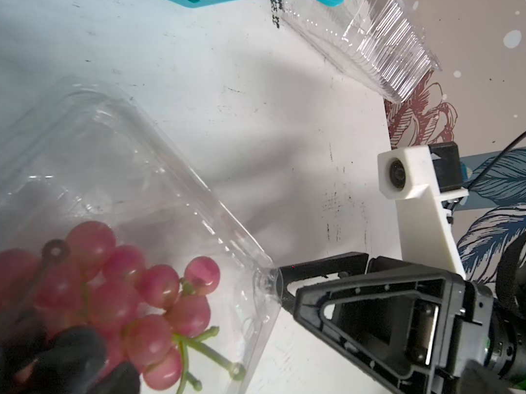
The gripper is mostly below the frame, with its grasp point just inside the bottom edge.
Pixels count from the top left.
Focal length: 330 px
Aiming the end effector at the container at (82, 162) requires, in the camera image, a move up.
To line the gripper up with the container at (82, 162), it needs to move 10.8 centimeters to the left.
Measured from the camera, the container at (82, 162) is 16.5 centimeters away.
